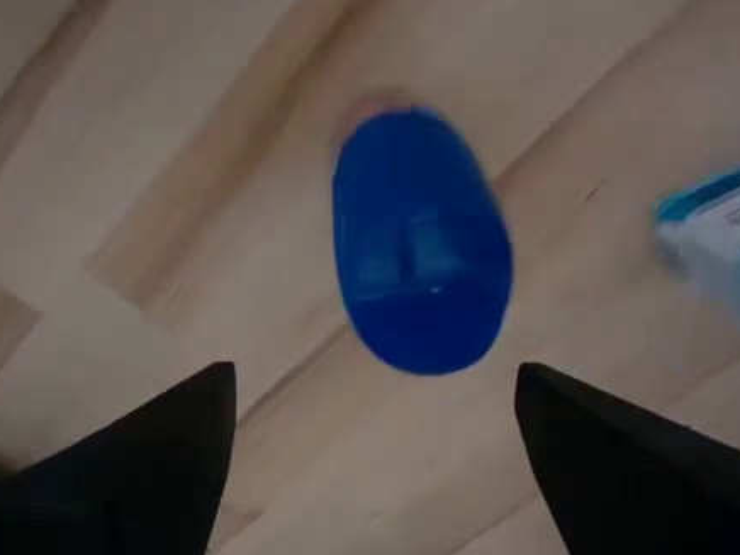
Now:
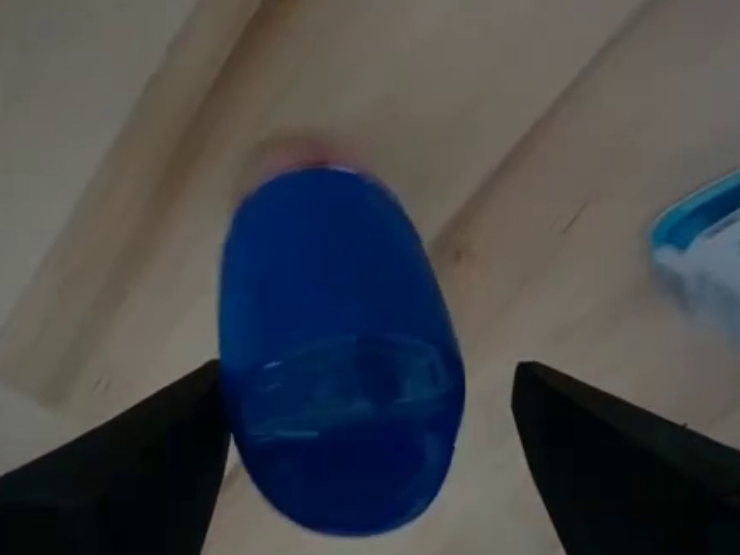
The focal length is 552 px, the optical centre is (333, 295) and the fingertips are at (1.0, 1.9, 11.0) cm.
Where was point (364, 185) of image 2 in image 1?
[441, 126]
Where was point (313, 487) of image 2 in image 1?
[401, 335]
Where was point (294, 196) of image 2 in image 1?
[390, 131]
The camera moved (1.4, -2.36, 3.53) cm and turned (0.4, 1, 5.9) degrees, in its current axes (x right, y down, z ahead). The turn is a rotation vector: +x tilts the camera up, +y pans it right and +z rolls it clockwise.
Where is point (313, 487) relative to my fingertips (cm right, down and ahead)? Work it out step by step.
Same point in image 1: (401, 335)
Lens distortion: small
Corrected for the turn = (401, 335) rotated by (-0.4, -1, -5.9) degrees = (395, 332)
Parallax in y = 332 − 487 = -155 px
Pixels from centre = 332 − 295 = 37 px
Depth = (focal length × move down − pixels from centre × move ahead) / parallax = (552 × (-2.36) − 37 × 3.53) / (-155) = (-1302.72 − 130.61) / (-155) = -1433.33 / (-155) = 9.2 cm
Right of the camera = (x − centre x) × depth / focal length = (313 − 333) × 9.2 / 552 = -0.3 cm
Down from the camera = (y − centre y) × depth / focal length = (487 − 295) × 9.2 / 552 = 3.2 cm
From the fingertips = (right, down, depth) − fingertips = (-0.3, 3.2, 9.2) − (1.0, 1.9, 11.0) = (-1.3, 1.3, -1.8) cm
Would the fingertips close on that exact spot? yes
